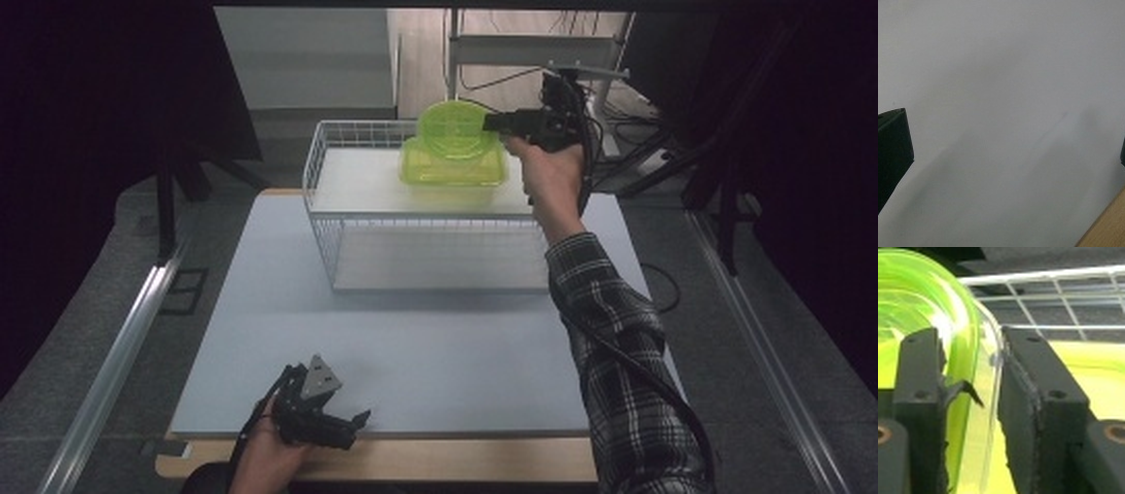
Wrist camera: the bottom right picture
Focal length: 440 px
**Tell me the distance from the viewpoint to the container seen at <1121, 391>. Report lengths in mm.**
The camera is 165 mm from the container seen at <1121, 391>.

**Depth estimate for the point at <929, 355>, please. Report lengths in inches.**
3.9 in.

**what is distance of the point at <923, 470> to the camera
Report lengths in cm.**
8.1 cm.

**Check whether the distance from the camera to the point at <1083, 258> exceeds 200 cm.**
No.

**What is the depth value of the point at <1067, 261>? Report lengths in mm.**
The point at <1067, 261> sits about 1539 mm away.

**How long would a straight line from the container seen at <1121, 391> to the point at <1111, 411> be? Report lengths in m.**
About 0.008 m, straight-line.

